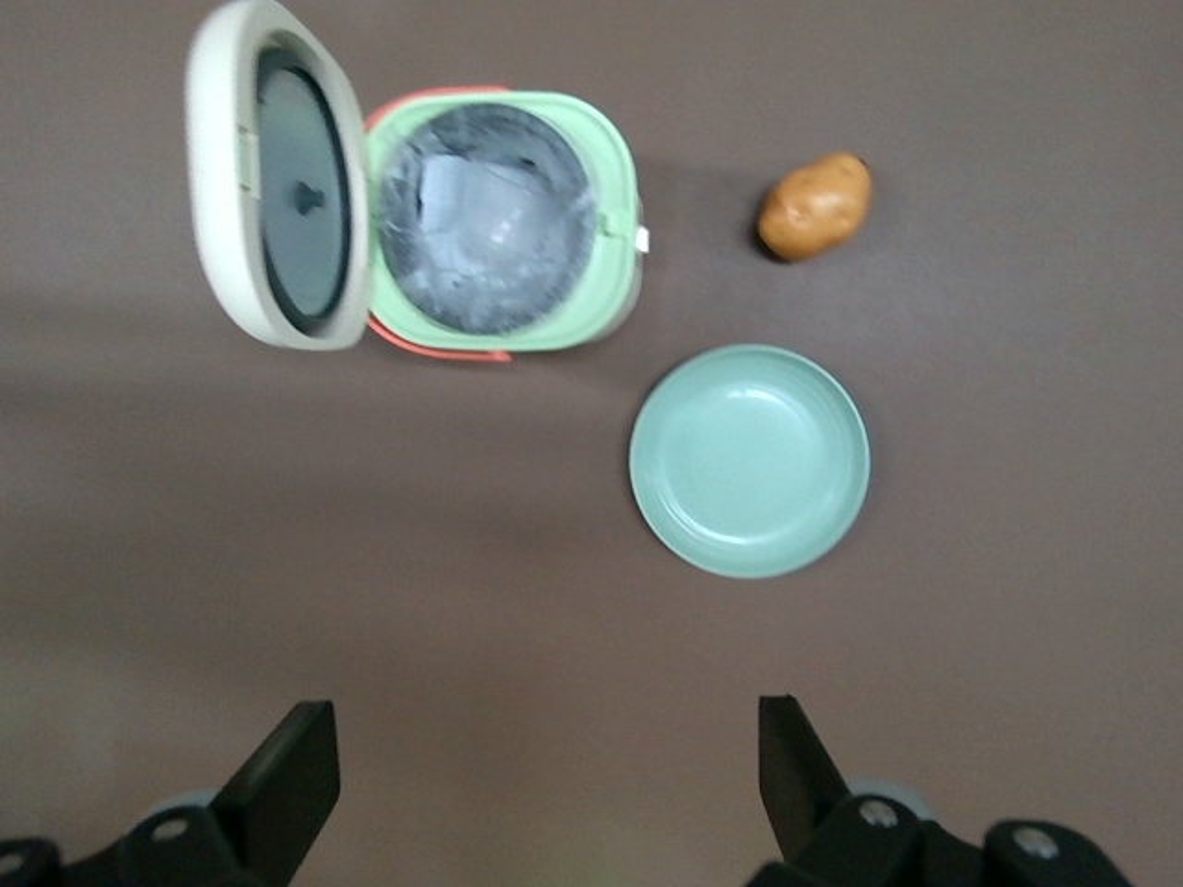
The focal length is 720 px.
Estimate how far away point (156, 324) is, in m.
0.677
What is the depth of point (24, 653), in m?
0.746
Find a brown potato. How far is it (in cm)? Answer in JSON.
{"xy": [816, 207], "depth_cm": 53.8}
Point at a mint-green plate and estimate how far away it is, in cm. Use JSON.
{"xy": [749, 453], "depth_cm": 61.5}
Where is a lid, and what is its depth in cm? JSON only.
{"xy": [278, 137], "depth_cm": 35.9}
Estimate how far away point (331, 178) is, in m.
0.417
